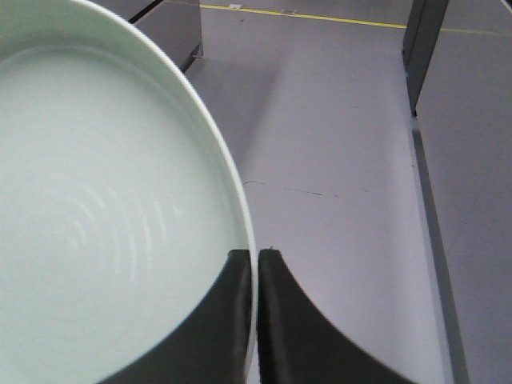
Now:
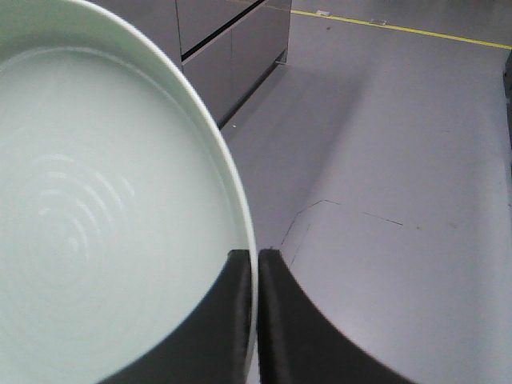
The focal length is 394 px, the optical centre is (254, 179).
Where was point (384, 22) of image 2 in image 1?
[294, 12]
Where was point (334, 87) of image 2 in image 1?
[251, 76]
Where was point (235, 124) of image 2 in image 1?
hidden
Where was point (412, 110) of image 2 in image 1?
[324, 91]
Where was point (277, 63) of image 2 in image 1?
[194, 57]
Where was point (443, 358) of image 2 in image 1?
[364, 305]
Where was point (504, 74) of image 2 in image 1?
[402, 51]
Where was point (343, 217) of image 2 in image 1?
[268, 195]
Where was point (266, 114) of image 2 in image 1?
hidden
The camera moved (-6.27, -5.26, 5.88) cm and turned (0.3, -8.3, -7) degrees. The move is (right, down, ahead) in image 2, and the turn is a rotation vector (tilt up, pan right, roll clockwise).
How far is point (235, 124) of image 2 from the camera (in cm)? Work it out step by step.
Match in image 1: hidden, so can't triangulate
Depth ≈ 196.0 cm
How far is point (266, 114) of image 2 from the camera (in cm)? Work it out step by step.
Match in image 1: hidden, so can't triangulate
Depth ≈ 204.7 cm
